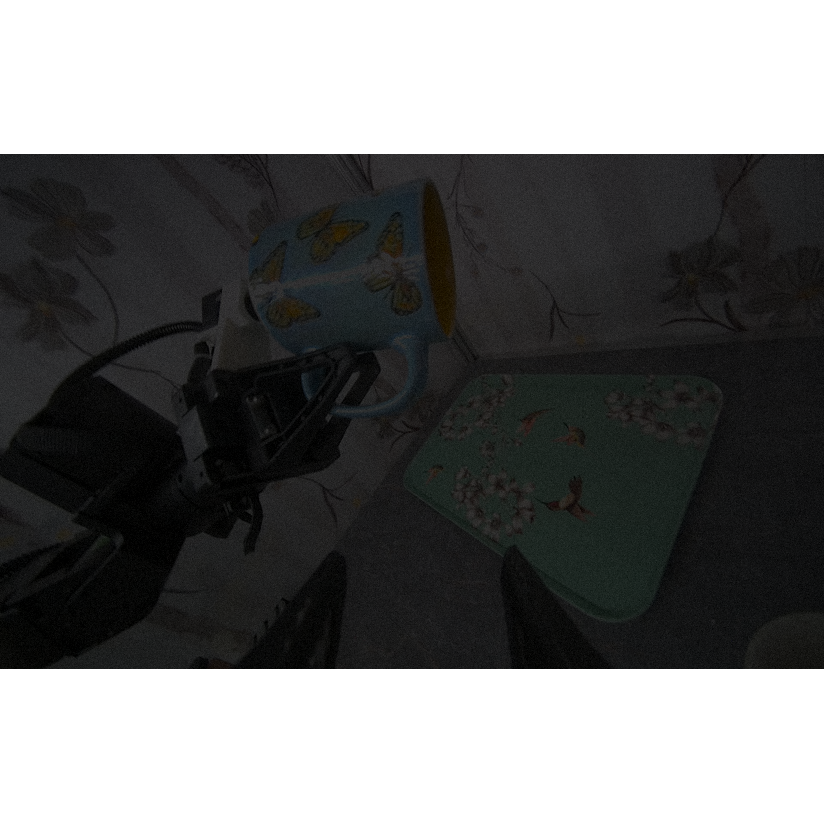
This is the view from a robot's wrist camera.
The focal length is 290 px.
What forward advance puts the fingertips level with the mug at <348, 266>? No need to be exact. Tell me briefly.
104 mm more.
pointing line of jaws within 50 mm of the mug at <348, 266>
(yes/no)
no
